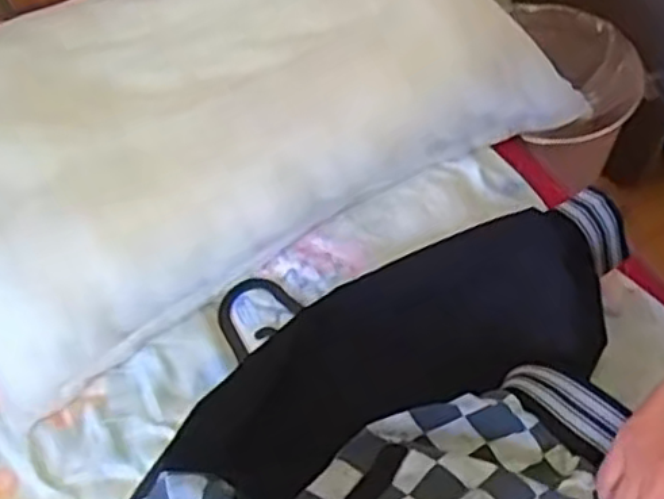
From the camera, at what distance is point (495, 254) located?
656mm

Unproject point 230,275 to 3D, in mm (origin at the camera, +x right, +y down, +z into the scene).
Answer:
(-84, 22, 693)

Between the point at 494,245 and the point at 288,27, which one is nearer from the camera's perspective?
the point at 494,245

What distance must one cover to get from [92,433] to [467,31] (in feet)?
1.639

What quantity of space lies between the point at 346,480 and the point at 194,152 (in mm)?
305

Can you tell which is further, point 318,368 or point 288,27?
point 288,27

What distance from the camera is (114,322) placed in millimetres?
659

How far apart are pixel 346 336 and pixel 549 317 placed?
159 millimetres

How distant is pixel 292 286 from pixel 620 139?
2.163 ft

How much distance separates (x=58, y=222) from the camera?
0.664 m

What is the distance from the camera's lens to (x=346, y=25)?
77.7cm

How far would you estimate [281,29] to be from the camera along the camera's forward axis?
30.84 inches

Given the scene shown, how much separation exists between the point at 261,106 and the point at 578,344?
0.333 meters

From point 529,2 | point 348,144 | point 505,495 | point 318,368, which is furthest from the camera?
point 529,2

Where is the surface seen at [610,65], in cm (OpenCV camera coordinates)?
(38.1, -25.0, 114.4)

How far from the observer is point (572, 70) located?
1.162m

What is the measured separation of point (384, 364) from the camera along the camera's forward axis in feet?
2.117

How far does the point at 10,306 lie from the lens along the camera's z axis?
65.6 cm

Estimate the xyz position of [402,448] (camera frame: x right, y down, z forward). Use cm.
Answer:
(4.8, 13.6, 56.2)

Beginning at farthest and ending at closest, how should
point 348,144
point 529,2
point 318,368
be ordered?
1. point 529,2
2. point 348,144
3. point 318,368

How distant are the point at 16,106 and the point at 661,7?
0.837m

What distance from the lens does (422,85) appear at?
0.758 m
